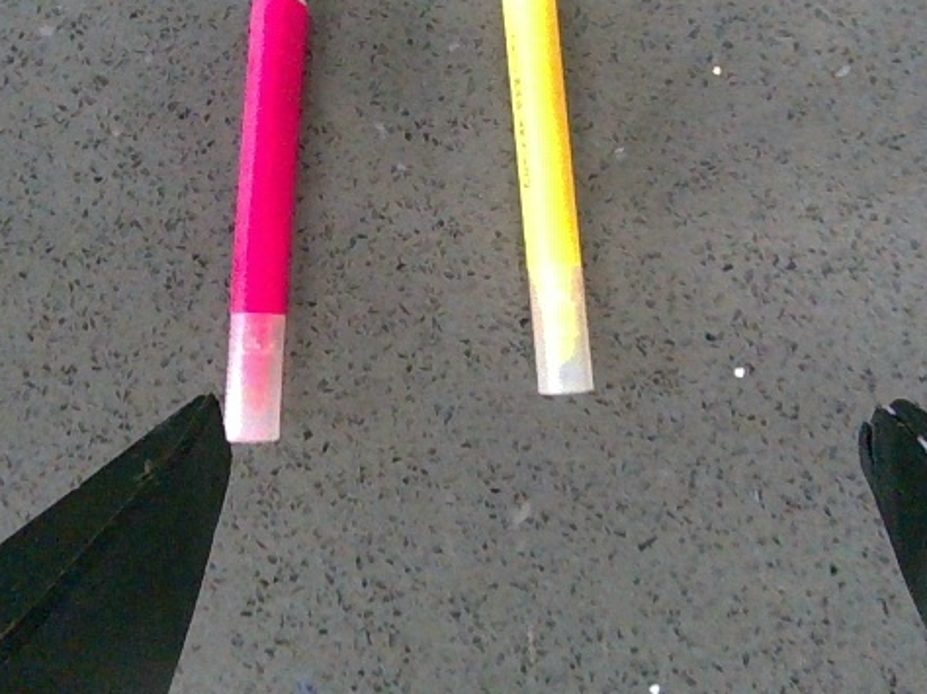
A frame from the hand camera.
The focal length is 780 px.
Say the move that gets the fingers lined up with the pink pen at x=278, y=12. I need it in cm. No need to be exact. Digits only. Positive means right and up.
[-6, +2]
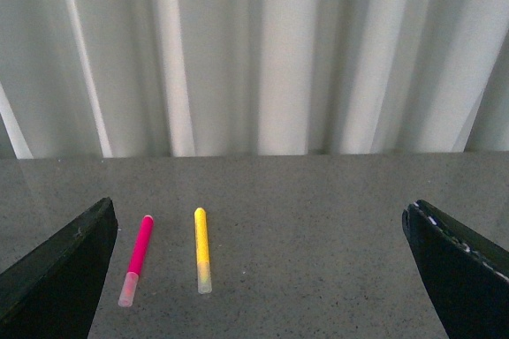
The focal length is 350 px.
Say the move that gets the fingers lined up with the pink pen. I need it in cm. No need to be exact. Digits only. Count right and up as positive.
[-12, -29]
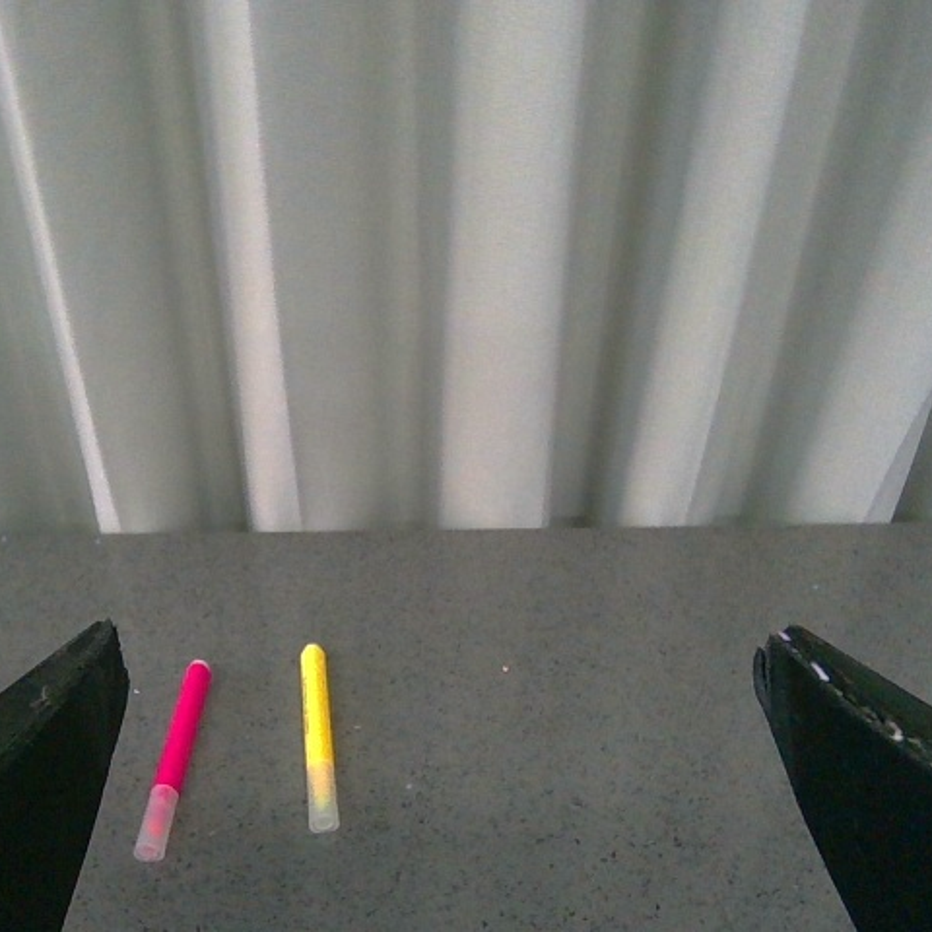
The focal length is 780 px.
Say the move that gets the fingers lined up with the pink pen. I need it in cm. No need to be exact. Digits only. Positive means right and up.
[-12, -29]
